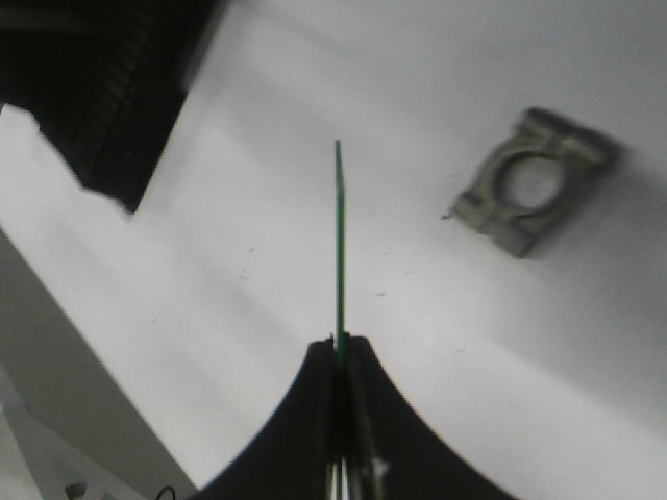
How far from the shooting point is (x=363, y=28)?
0.275 m

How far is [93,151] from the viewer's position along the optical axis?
0.347 m

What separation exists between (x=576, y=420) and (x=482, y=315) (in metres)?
0.053

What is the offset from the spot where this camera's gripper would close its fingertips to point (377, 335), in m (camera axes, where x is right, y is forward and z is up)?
(0.020, 0.135, -0.016)

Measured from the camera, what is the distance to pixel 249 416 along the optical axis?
0.955ft

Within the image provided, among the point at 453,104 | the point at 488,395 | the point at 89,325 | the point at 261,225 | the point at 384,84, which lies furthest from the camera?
the point at 89,325

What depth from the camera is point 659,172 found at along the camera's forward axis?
192 mm

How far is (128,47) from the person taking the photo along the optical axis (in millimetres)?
340

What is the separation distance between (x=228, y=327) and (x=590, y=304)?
0.196 meters

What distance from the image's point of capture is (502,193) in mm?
218

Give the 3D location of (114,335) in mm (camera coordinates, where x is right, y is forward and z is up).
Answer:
(-154, 369, -70)

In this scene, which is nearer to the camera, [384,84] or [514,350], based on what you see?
[514,350]

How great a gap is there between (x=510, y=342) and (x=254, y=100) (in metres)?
0.202

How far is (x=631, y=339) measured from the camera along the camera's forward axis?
0.629 ft

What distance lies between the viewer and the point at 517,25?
228 mm

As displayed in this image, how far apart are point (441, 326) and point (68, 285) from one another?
0.312 meters

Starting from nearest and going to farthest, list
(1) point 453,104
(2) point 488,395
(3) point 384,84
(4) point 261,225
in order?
(2) point 488,395 → (1) point 453,104 → (3) point 384,84 → (4) point 261,225

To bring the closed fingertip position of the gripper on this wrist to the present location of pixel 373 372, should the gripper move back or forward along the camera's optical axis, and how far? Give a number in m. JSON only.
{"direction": "back", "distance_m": 0.021}

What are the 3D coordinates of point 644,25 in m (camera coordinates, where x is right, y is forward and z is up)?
(0.122, 0.200, 0.082)

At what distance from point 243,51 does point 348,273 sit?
0.162 meters

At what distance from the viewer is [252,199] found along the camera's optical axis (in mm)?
307

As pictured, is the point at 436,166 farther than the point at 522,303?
Yes

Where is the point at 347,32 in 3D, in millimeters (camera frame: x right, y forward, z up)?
(9, 280, 112)

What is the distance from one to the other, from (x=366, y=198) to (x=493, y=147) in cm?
6.7

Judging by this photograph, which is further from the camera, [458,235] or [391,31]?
[391,31]

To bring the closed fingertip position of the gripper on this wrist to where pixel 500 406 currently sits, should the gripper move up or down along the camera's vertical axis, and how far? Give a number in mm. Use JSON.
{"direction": "down", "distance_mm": 38}

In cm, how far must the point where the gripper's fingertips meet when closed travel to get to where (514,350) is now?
12.3
